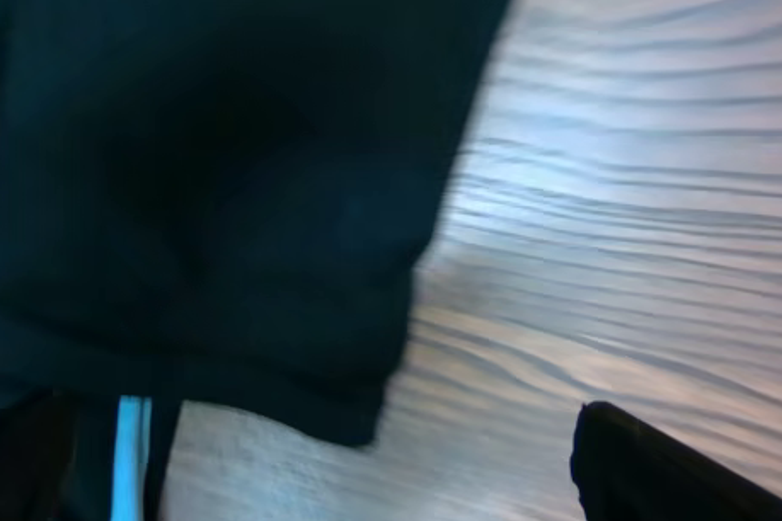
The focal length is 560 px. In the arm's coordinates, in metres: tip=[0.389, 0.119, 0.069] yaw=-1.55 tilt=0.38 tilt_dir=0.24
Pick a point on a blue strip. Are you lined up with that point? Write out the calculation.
Blue strip: at (133, 455)
Spot straight below the gripper: (345, 318)
Gap right in the picture ~ -0.064 m
Gap up in the picture ~ -0.042 m
Picture right, in the arm's axes = (cos(yaw), sin(yaw)) = (cos(-1.55), sin(-1.55)) = (0.021, -1.000)
Picture up, in the arm's axes = (-sin(yaw), cos(yaw)) = (1.000, 0.021)
Move = gap right * picture right + gap up * picture up = -0.064 * (0.021, -1.000) + (-0.042) * (1.000, 0.021) = (-0.043, 0.063) m
Target = tip + move = (0.389, 0.119) + (-0.043, 0.063) = (0.346, 0.182) m
Distance to move = sqrt((-0.043)**2 + 0.063**2) = 0.076 m
Lined up (within 0.02 m)? 0.076 >= 0.02, so no
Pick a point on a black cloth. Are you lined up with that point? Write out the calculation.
Black cloth: at (123, 142)
Spot straight below the gripper: (345, 318)
Gap right in the picture ~ -0.067 m
Gap up in the picture ~ 0.052 m
Picture right, in the arm's axes = (cos(yaw), sin(yaw)) = (cos(-1.55), sin(-1.55)) = (0.021, -1.000)
Picture up, in the arm's axes = (-sin(yaw), cos(yaw)) = (1.000, 0.021)
Move = gap right * picture right + gap up * picture up = -0.067 * (0.021, -1.000) + 0.052 * (1.000, 0.021) = (0.051, 0.068) m
Target = tip + move = (0.389, 0.119) + (0.051, 0.068) = (0.440, 0.187) m
Distance to move = sqrt(0.051**2 + 0.068**2) = 0.085 m
Lined up (within 0.02 m)? 0.085 >= 0.02, so no
